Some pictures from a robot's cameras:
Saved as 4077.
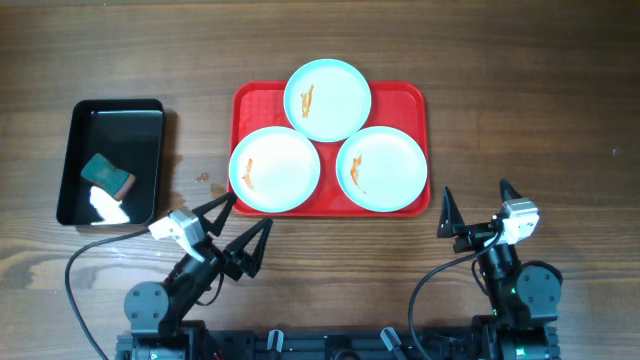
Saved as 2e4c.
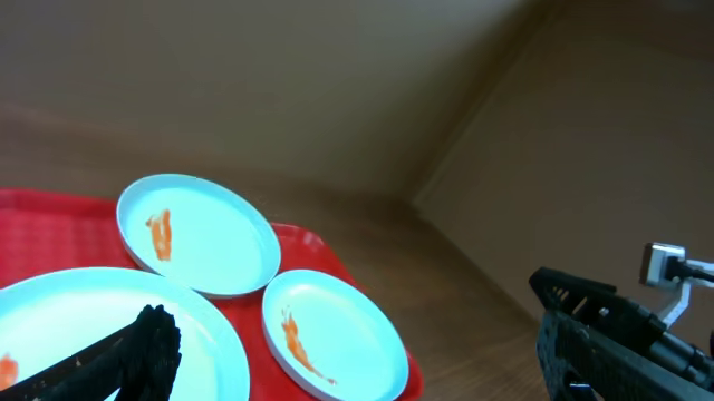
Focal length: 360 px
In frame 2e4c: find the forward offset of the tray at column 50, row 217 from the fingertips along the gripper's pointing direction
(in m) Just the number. 0.221
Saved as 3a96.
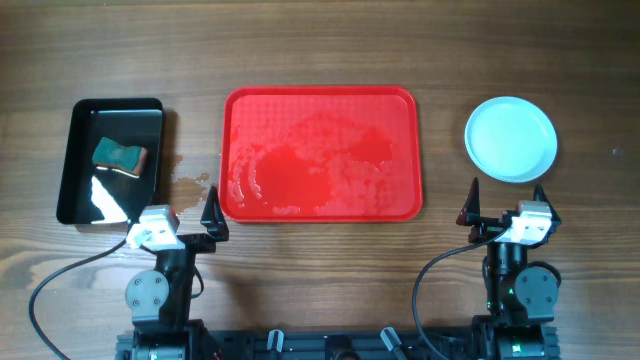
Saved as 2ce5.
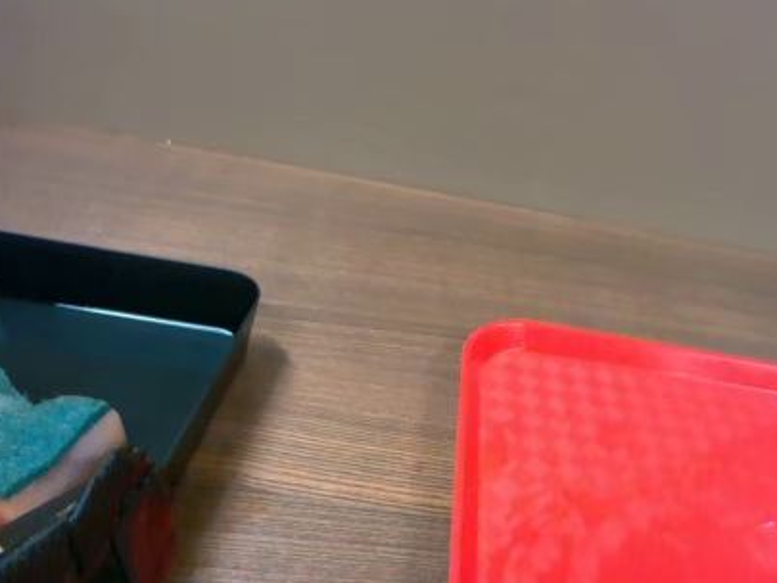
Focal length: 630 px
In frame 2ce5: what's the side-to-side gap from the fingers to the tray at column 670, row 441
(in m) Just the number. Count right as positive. +0.113
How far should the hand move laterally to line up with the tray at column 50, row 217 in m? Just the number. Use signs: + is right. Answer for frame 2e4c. -0.285
